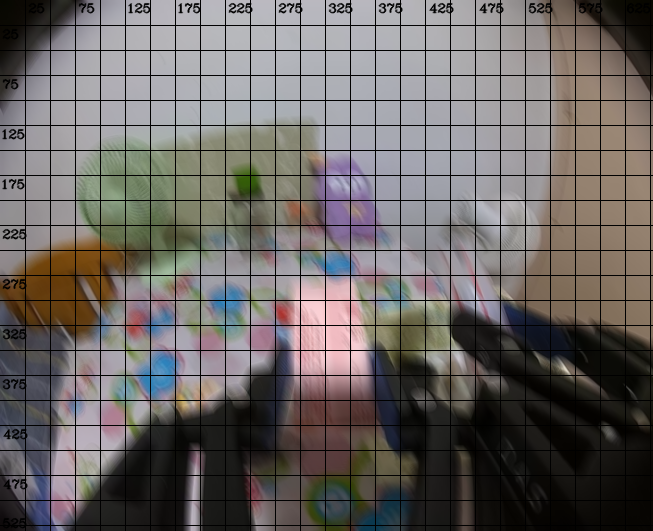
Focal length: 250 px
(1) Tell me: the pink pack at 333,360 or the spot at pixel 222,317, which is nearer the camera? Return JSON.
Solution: {"answer": "pink pack at 333,360"}
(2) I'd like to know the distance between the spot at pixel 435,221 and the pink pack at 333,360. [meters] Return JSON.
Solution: {"answer_m": 0.808}
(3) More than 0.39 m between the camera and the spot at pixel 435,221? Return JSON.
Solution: {"answer": true}
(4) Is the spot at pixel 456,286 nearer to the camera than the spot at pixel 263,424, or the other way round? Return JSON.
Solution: {"answer": "spot at pixel 263,424"}
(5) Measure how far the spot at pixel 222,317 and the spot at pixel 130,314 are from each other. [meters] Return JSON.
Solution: {"answer_m": 0.224}
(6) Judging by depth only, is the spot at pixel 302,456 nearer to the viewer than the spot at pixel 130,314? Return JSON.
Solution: {"answer": true}
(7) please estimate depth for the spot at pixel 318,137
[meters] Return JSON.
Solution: {"answer_m": 0.562}
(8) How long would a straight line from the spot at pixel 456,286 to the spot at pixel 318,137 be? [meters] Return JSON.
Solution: {"answer_m": 0.582}
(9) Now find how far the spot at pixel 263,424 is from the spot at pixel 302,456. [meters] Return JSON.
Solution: {"answer_m": 0.194}
